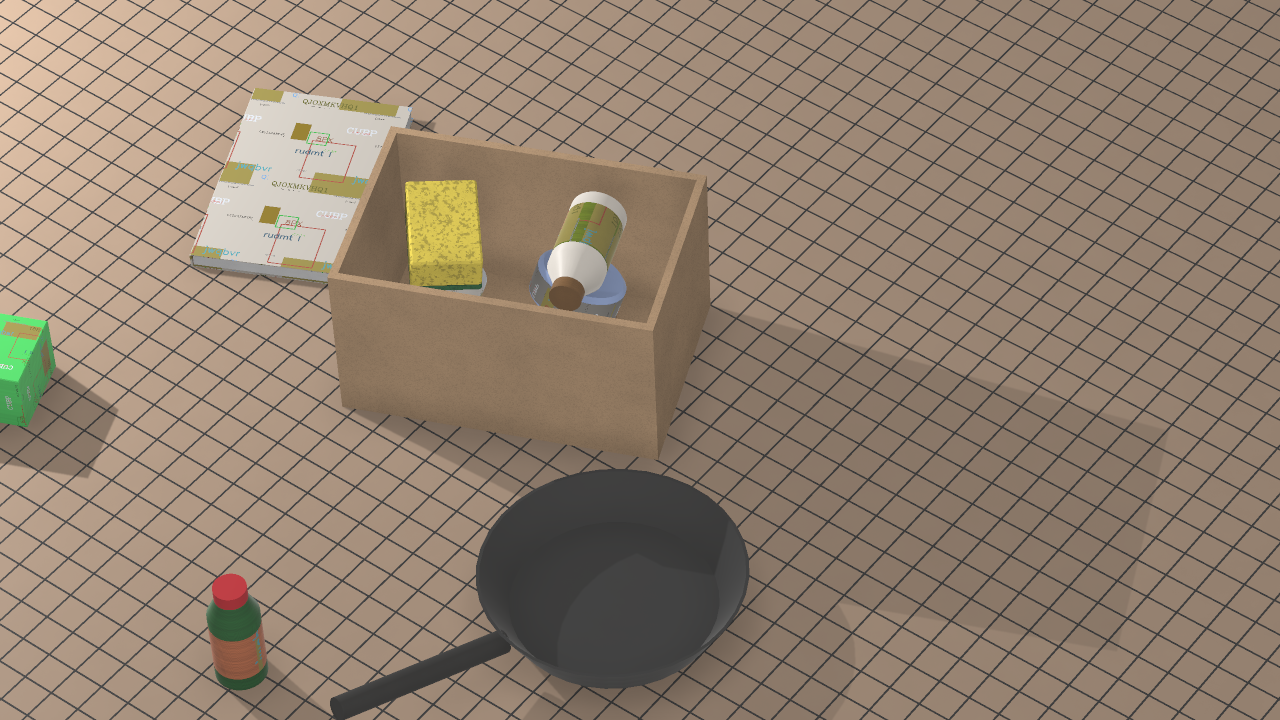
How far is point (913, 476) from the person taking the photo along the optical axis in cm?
404.2

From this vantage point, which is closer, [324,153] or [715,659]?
[715,659]

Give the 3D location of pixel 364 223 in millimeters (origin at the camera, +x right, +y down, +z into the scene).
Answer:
(-250, -124, 4064)

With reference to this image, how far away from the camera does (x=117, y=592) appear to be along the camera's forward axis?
397.6 cm

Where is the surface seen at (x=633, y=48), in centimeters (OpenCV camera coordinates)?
(-0.6, -30.9, 444.2)

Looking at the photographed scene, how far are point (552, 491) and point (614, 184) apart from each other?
11.96 inches

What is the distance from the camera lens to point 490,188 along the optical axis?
163.22 inches

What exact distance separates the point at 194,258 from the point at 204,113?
20.9cm

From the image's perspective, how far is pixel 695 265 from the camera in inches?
161.01

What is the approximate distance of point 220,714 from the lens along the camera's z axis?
3.88 m

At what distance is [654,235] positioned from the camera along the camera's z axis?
413.6 cm

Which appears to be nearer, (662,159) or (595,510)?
(595,510)

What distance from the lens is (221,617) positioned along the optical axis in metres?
3.84

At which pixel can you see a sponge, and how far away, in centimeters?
(443, 234), 405.4 centimeters

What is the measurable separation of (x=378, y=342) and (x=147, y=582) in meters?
0.30

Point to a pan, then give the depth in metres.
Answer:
(594, 585), 3.960 metres

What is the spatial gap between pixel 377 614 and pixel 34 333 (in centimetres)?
44.0

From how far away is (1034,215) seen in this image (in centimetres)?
426.5
